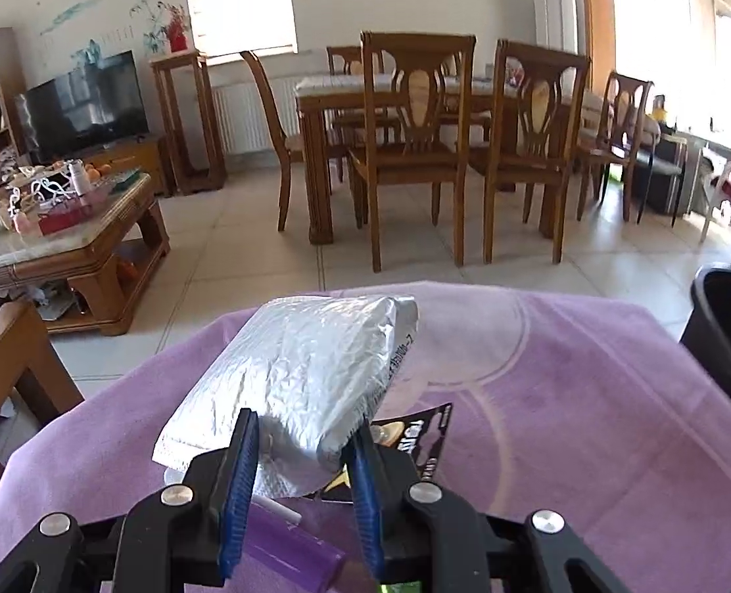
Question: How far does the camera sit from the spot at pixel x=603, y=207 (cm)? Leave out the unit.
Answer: 258.6

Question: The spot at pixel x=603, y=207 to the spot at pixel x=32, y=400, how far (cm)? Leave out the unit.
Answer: 330.5

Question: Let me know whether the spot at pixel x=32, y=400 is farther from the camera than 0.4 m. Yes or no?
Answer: Yes.

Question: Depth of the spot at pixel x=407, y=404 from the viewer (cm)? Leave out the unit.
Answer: 25.5

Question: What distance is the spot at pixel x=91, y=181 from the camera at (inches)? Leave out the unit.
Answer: 62.2

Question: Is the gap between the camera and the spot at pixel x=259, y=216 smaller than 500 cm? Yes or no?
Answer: Yes.

